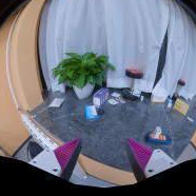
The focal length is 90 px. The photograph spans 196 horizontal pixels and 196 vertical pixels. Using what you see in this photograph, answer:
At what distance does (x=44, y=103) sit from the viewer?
0.760 m

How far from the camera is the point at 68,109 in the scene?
2.304ft

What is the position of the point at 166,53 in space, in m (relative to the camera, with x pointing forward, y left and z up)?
(0.614, -0.633, 0.447)

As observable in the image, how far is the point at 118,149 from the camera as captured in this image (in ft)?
1.363

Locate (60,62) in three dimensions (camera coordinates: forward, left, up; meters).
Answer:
(0.701, 0.322, 0.304)

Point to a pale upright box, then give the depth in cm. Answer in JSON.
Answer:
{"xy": [100, 96], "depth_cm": 69.0}

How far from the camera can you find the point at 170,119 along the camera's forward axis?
57.4cm

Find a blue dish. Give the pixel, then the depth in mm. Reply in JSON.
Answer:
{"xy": [158, 138], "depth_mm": 406}

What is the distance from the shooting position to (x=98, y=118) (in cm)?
61.7

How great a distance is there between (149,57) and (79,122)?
74.2 centimetres

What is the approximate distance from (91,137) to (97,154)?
111mm

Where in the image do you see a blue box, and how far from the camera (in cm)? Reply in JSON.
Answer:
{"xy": [92, 112], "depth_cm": 63.4}

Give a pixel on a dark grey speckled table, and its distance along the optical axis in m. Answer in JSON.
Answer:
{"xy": [113, 134], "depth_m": 0.502}

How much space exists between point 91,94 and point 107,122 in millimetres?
391

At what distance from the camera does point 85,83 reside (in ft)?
2.157

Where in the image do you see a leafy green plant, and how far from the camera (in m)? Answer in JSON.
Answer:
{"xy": [82, 68], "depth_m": 0.593}

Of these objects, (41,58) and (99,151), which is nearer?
(99,151)

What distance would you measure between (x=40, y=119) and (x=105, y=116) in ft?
1.641

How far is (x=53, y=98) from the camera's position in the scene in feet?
2.743

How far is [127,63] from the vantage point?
77.1cm

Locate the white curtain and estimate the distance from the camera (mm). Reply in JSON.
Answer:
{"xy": [113, 29], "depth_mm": 552}

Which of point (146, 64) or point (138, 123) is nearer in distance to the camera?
point (138, 123)

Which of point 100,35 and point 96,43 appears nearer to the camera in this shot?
point 100,35
